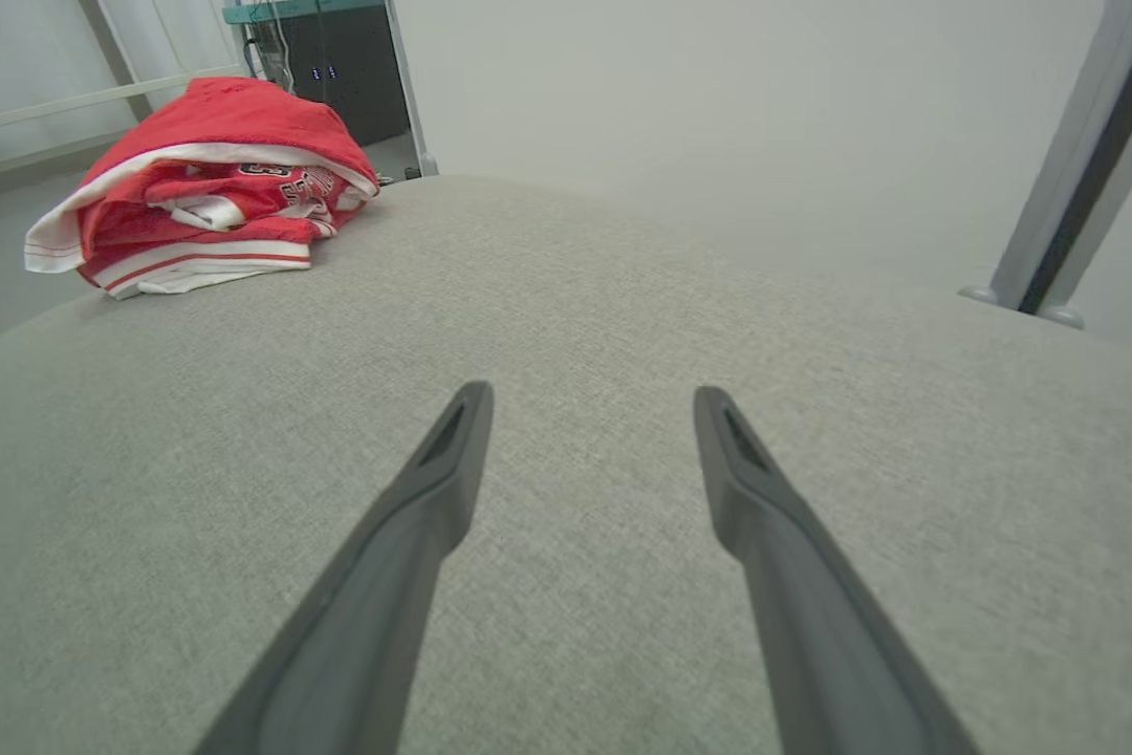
**Set the gripper width for the garment @ (203, 184): how wide is it? (in centimetres)**
13.5cm

**What's the depth to the garment @ (203, 184)? (in centimetres)**
32.4cm

**What is the maximum extent of the garment @ (203, 184)? (in centimetres)**
19.8cm

